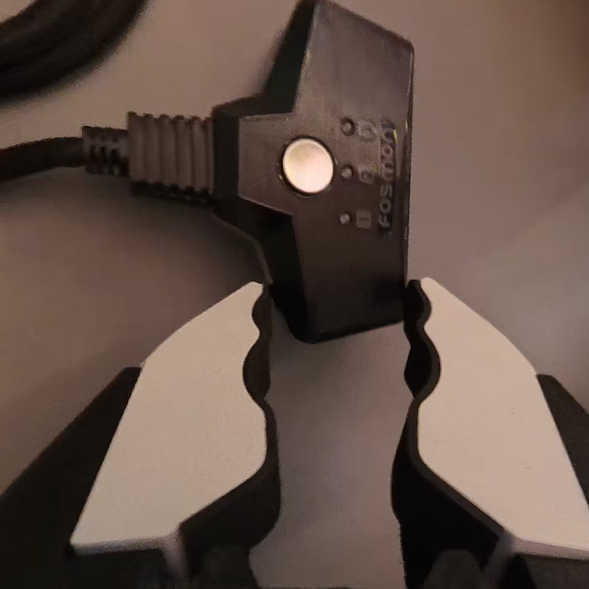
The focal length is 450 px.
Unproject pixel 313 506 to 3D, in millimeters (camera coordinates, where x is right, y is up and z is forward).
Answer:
(10, -89, 184)

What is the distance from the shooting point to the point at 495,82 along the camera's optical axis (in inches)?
6.87

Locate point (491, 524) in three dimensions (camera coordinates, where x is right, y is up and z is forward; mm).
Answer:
(29, -33, 59)

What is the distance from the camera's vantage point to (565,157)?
0.638 ft

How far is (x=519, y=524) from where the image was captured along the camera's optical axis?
5.9 cm

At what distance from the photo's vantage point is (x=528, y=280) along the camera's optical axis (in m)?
0.20

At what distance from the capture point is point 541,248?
0.20 metres

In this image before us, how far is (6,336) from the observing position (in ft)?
0.45

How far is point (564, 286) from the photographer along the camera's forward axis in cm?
21.1

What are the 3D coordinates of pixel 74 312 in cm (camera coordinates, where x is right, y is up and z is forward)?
(-6.3, -0.6, 14.0)

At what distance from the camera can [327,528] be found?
18.9 centimetres

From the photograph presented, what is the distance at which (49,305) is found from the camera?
138 mm
